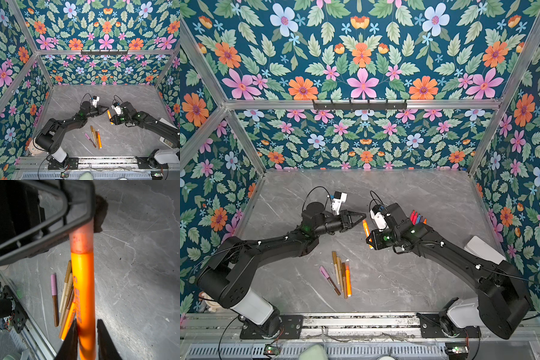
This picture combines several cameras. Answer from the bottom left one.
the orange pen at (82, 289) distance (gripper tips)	43 millimeters
